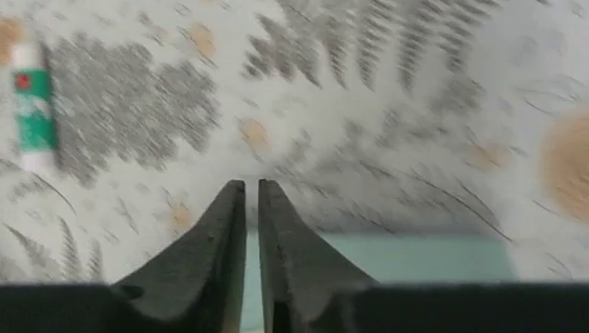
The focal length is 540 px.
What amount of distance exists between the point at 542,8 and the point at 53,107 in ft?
0.87

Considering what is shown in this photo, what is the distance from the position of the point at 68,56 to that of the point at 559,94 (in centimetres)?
26.0

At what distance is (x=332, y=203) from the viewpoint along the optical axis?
265mm

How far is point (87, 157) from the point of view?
30.9 centimetres

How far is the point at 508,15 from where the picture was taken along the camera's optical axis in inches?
9.33

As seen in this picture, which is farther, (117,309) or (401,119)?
(401,119)

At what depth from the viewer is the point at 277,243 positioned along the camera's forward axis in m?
0.10

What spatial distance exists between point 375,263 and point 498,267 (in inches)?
2.06

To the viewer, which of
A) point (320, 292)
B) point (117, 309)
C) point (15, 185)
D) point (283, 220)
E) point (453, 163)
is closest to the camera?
point (117, 309)

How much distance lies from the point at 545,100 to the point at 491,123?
0.02 metres

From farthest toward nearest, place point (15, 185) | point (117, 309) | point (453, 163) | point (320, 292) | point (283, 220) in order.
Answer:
1. point (15, 185)
2. point (453, 163)
3. point (283, 220)
4. point (320, 292)
5. point (117, 309)

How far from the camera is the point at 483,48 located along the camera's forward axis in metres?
0.24

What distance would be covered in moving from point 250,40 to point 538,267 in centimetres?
16.8

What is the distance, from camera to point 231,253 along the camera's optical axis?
93mm

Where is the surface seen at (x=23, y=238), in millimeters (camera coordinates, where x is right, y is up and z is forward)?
(-168, -45, 326)

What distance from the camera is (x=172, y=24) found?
11.33 inches

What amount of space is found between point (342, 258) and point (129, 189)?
9.08 inches

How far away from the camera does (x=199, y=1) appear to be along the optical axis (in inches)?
11.11

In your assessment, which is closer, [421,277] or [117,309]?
[117,309]

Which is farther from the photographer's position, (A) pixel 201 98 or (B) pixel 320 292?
(A) pixel 201 98

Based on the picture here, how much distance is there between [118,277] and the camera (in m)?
0.30

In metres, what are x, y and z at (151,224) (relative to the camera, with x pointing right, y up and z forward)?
(-0.079, -0.032, 0.297)

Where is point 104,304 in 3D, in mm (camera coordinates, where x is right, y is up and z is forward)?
(-12, -8, 33)
